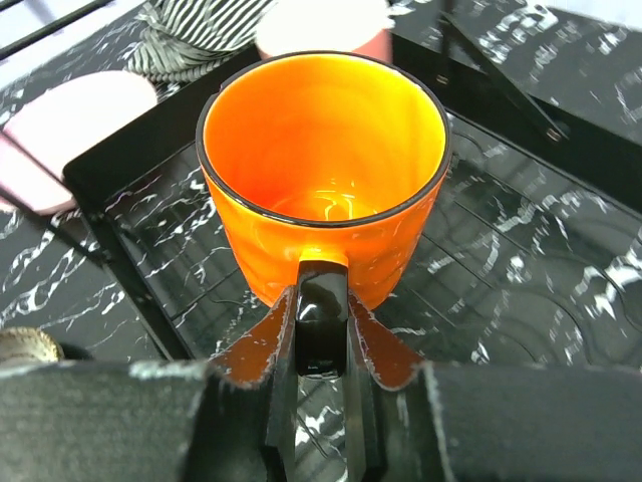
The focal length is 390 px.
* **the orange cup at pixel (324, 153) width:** 7.3 centimetres.
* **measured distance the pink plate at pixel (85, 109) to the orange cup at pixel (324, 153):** 41.4 centimetres.
